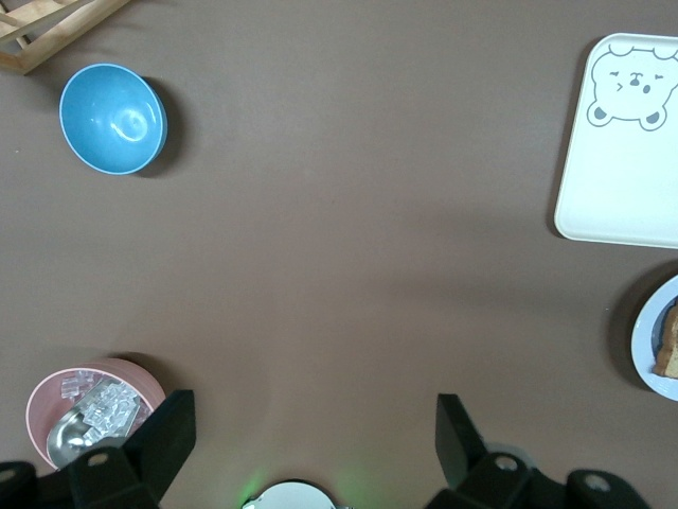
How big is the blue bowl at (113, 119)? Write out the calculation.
Real size ≈ 13.6 cm
Edges: (76, 154), (147, 83)
Size in pixels = √((147 - 76)² + (154 - 83)²) = 100 px
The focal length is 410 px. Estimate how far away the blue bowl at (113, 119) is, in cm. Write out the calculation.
Distance from the camera = focal length · real size / size in pixels = 410 · 13.6 / 100 = 55.8 cm
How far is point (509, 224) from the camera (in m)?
0.586
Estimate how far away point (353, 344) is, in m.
0.638
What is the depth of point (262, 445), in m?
0.687
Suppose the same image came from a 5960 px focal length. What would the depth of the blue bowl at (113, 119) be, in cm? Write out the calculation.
Distance from the camera = focal length · real size / size in pixels = 5960 · 13.6 / 100 = 810.6 cm
